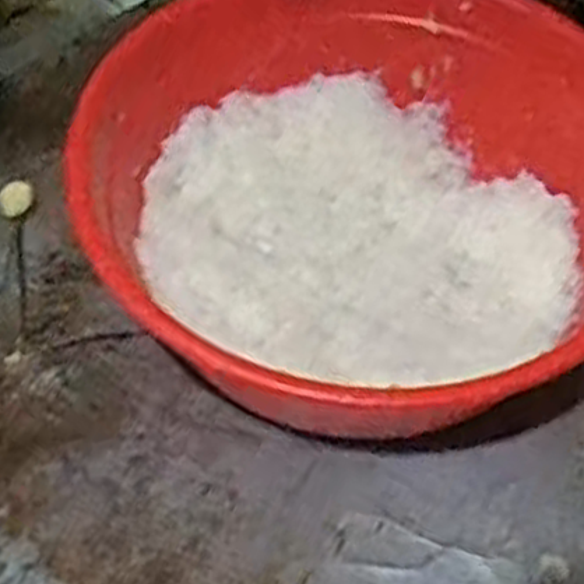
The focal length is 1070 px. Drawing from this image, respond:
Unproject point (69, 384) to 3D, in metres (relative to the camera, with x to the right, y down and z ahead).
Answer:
(-0.169, 0.071, 0.818)

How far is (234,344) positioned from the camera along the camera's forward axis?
2.656ft

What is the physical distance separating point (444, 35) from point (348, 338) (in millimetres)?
275

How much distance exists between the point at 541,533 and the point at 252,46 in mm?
541

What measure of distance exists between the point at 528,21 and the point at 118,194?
0.34 meters

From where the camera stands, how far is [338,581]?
28.50 inches

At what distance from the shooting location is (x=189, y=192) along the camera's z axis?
0.86 metres

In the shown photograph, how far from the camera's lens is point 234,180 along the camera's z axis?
897mm

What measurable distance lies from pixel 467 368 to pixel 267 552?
0.20m

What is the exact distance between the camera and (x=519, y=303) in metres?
0.83

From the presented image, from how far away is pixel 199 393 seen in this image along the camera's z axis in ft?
2.65

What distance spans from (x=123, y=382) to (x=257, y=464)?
0.415 feet

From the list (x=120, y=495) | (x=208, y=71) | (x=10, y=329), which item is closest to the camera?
(x=120, y=495)

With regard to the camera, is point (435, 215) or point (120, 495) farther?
point (435, 215)

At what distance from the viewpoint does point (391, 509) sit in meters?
0.75

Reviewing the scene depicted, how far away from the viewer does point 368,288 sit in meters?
0.85

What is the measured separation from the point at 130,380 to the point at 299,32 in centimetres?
37.6

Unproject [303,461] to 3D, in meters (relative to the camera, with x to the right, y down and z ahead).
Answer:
(0.009, 0.123, 0.775)

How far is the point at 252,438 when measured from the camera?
78.6 cm

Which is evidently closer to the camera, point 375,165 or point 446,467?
point 446,467

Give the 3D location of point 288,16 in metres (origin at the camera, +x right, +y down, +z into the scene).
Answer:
(-0.003, -0.250, 0.982)

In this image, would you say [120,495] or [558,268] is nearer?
[120,495]

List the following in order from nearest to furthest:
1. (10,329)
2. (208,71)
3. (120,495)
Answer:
(120,495) → (10,329) → (208,71)
